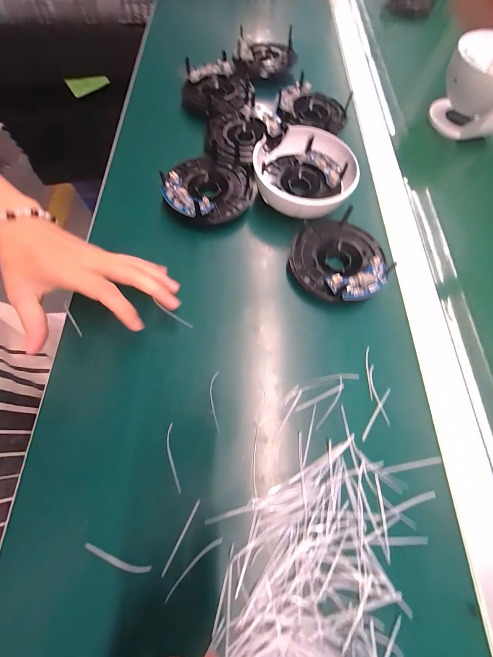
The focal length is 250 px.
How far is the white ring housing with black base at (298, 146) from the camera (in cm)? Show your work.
Opposite edges: (254, 172), (360, 173)
Real span: about 12.1 cm
Span in pixels = sqrt((360 - 254)^2 + (173 - 172)^2) = 106 px
Distance from the camera = focal length * real span / span in pixels = 250 * 12.1 / 106 = 28.5 cm
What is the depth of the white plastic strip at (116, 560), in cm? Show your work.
Opposite edges: (84, 547), (150, 571)
Real span: about 5.1 cm
Span in pixels = sqrt((150 - 84)^2 + (571 - 547)^2) = 70 px
Distance from the camera = focal length * real span / span in pixels = 250 * 5.1 / 70 = 18.2 cm
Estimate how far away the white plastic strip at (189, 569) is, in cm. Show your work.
Opposite edges: (222, 537), (164, 601)
Real span: about 6.2 cm
Span in pixels = sqrt((222 - 164)^2 + (601 - 537)^2) = 86 px
Distance from the camera = focal length * real span / span in pixels = 250 * 6.2 / 86 = 18.0 cm
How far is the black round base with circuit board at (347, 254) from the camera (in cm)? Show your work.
Opposite edges: (307, 221), (365, 300)
Real span: about 10.2 cm
Span in pixels = sqrt((365 - 307)^2 + (300 - 221)^2) = 98 px
Distance from the camera = focal length * real span / span in pixels = 250 * 10.2 / 98 = 26.0 cm
